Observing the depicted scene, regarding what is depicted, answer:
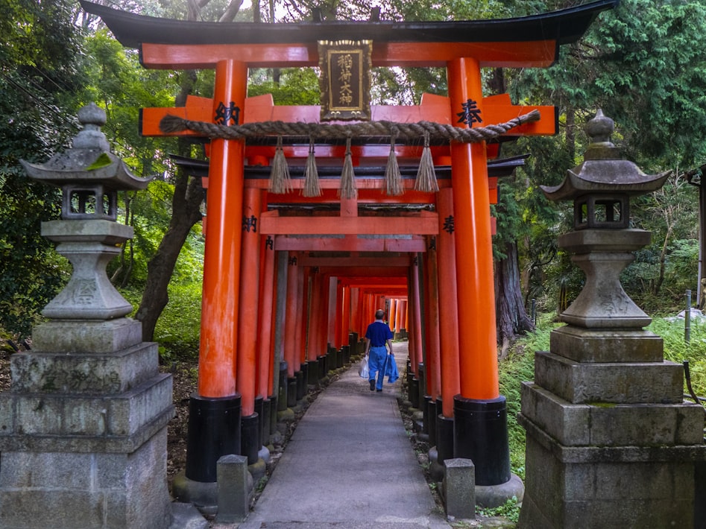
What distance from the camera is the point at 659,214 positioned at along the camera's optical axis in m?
16.5

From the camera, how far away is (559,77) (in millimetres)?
8873

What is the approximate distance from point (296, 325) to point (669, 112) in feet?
26.4

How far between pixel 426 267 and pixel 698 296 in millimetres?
9825

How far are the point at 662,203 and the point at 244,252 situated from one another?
15.3m

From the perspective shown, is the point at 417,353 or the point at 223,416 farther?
the point at 417,353

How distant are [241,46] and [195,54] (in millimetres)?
536

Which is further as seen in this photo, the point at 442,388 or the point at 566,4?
the point at 566,4

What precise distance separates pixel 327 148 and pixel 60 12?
4.51 metres

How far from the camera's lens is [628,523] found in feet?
10.6

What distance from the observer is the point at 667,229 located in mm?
16133

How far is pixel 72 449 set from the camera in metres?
3.33

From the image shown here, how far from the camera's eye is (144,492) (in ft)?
11.8

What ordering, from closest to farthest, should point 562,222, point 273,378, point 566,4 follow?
point 273,378, point 566,4, point 562,222

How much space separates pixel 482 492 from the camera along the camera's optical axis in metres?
4.93

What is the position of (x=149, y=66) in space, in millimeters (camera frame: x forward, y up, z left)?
(5688, 2271, 2337)

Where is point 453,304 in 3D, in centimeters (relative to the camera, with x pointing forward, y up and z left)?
(596, -48, -120)

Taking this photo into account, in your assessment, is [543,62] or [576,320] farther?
[543,62]

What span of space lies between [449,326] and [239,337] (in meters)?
2.42

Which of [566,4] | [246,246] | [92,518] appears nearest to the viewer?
[92,518]

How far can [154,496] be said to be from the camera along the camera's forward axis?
3.81 metres

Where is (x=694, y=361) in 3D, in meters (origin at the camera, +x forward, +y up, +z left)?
(8.10, -1.57, -5.52)

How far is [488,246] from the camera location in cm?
527
